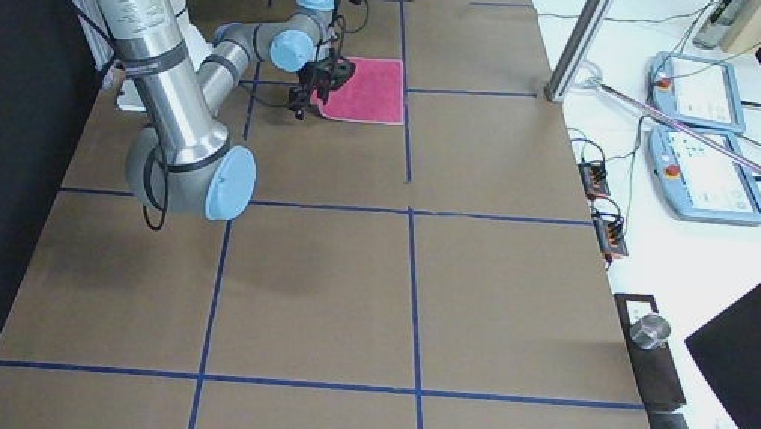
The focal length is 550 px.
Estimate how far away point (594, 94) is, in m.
1.603
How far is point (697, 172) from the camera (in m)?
1.416
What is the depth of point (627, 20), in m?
1.811
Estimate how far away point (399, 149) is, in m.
1.345
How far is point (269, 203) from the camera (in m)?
1.248
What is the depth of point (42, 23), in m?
1.309
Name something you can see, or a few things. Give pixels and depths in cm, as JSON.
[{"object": "pink and grey towel", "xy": [373, 92], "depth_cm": 144.8}, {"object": "orange connector box two", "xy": [608, 226], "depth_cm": 129.3}, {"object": "black tray with metal cylinder", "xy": [656, 369], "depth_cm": 106.7}, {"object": "grabber reach tool", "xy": [587, 76], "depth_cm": 162.7}, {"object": "orange connector box one", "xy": [594, 176], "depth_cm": 137.0}, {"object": "aluminium frame post", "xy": [584, 33], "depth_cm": 126.3}]
